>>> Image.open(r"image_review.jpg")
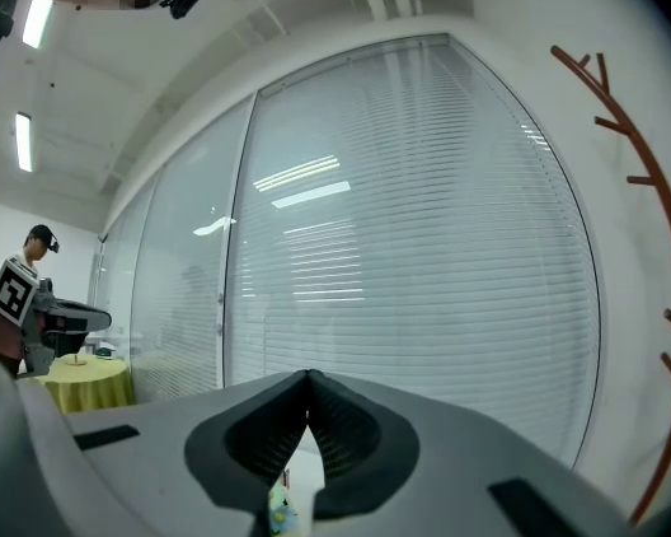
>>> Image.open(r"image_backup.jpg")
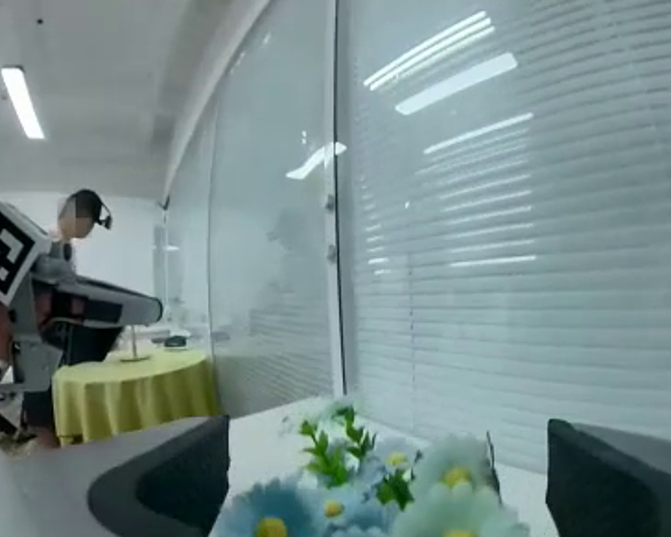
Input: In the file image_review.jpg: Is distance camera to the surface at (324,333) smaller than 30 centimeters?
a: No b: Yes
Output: a
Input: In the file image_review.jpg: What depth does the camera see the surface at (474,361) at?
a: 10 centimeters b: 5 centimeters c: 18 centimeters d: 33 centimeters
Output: d
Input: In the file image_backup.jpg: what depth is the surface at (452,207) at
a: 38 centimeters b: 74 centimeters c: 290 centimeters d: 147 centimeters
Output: a
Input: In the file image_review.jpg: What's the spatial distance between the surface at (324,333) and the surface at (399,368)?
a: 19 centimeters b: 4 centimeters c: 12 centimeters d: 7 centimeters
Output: a
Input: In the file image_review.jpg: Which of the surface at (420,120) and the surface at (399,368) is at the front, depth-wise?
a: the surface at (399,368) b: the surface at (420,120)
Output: a
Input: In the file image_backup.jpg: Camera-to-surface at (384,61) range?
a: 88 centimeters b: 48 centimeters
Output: b
